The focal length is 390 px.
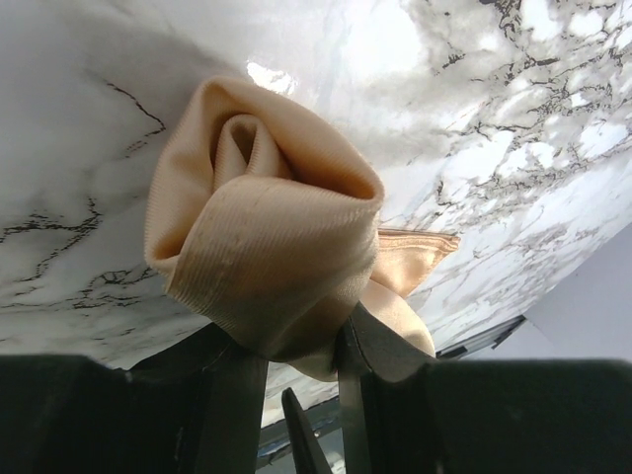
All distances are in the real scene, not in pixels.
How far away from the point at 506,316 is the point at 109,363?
59.4 cm

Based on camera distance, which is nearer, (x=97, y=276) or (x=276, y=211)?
(x=276, y=211)

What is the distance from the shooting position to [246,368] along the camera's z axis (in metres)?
0.10

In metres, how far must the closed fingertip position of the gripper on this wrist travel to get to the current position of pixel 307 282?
0.07

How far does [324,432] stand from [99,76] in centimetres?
47.5

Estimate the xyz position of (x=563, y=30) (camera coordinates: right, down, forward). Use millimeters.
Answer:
(83, -71, 129)

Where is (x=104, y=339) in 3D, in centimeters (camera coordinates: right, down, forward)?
(-6.8, 3.1, 12.1)

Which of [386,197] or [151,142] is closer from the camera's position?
[151,142]

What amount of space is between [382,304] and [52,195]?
0.14m

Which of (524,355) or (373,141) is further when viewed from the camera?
(524,355)

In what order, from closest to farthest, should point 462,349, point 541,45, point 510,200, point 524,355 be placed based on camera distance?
point 541,45, point 510,200, point 462,349, point 524,355

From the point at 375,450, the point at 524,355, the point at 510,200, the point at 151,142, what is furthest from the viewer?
the point at 524,355

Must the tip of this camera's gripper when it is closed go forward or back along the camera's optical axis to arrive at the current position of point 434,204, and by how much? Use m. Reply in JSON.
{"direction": "forward", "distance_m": 0.026}

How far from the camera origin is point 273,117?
8.3 centimetres

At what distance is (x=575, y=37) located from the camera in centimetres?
13.6

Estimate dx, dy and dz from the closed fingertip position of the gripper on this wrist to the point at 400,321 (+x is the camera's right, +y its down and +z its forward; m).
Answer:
(0.045, 0.019, 0.034)

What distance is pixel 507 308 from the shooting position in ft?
1.75

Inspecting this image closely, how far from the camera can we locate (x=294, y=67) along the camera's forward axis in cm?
8.6

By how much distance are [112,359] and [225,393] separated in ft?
0.25

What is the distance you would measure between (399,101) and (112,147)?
0.254ft

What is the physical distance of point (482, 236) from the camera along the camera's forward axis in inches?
9.64

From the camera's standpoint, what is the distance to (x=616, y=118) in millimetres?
219

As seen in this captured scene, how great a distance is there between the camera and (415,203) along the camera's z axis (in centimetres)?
16.5

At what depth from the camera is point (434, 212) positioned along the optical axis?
0.18 metres

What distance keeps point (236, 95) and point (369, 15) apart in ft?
0.12

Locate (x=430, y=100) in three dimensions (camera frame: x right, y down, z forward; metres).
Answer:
(0.035, -0.044, 0.120)

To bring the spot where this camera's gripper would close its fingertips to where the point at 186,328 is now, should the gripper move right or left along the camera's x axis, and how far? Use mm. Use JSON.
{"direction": "left", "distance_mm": 42}
